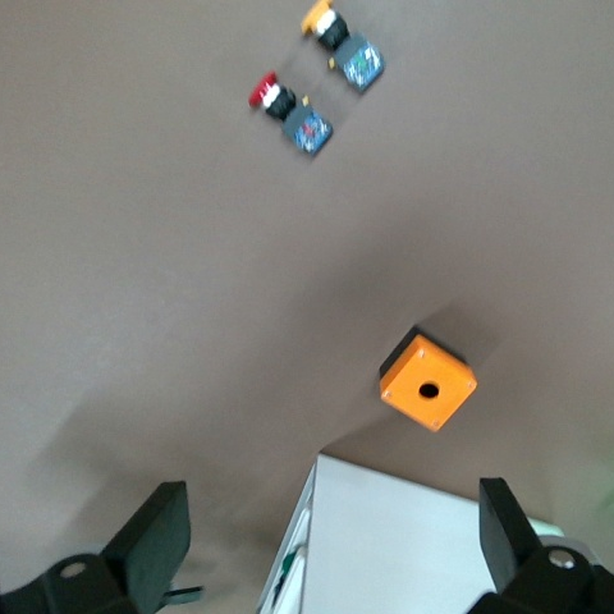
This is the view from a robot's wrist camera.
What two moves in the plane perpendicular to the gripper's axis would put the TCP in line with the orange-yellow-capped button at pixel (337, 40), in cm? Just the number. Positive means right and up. -1.2, 26.7
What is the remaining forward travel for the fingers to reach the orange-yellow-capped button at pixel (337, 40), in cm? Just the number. 31.1
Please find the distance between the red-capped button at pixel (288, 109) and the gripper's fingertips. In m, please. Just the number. 0.392
